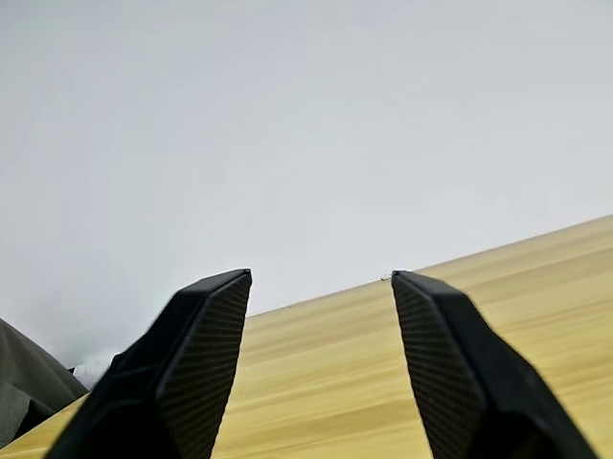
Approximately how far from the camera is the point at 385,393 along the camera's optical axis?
33.0 cm

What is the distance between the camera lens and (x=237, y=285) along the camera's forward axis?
8.7 cm

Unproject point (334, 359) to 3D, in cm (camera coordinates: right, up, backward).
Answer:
(3.5, -16.9, -44.2)

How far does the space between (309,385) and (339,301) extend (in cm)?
31.9

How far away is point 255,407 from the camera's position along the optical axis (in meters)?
0.377

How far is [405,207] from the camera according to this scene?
2.378ft

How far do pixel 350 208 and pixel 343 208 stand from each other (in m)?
0.017

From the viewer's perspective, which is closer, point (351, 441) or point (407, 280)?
point (407, 280)

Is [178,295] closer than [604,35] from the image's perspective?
Yes

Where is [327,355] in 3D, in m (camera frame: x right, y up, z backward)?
(0.025, -0.171, -0.464)

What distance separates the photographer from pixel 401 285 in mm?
90

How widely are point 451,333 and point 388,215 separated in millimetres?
698

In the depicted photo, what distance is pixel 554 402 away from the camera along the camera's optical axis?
0.048 meters

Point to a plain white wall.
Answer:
(307, 114)

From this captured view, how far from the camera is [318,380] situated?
40.0cm

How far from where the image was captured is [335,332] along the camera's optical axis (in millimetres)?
540

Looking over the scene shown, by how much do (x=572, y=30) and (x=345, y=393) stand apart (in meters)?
0.868

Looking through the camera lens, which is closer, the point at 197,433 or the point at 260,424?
the point at 197,433
